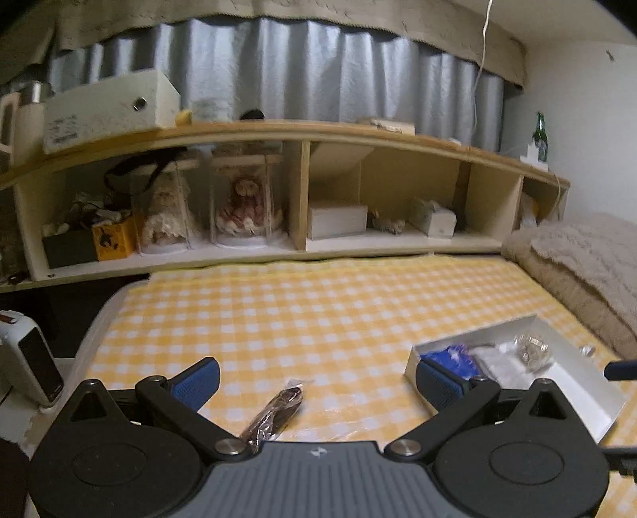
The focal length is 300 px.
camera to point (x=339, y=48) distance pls Maybe 0.713 m.
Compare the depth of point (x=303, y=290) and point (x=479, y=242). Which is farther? Point (x=479, y=242) is further.
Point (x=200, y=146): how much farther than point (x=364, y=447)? Roughly 0.560 m.
